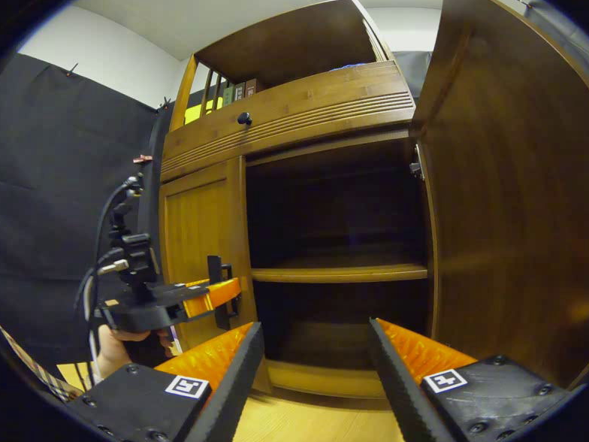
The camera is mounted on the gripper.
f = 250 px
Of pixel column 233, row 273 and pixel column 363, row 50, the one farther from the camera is pixel column 363, row 50.
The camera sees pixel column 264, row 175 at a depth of 528 millimetres.
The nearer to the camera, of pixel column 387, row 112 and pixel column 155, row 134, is pixel column 387, row 112.
